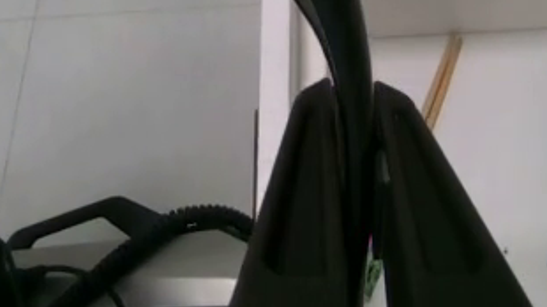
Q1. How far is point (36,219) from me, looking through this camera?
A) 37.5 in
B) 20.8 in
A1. A) 37.5 in

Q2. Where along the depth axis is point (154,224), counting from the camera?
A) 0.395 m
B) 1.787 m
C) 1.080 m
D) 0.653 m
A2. D) 0.653 m

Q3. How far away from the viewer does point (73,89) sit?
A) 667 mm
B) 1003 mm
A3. B) 1003 mm

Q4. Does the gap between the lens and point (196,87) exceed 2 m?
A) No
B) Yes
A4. A) No

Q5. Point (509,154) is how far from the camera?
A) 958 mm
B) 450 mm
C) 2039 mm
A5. B) 450 mm

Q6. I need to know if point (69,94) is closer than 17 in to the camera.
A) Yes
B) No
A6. B) No

